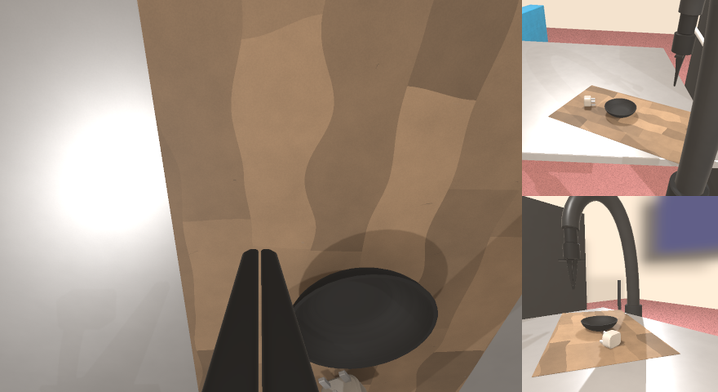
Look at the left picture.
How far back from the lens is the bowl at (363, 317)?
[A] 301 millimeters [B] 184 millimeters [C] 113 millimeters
A
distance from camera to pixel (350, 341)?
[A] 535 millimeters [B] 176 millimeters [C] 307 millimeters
C
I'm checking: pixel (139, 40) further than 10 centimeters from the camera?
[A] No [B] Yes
B
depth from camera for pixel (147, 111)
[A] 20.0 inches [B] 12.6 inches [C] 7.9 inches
C
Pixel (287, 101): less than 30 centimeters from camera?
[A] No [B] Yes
B
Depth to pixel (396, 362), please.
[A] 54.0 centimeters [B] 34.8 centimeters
B
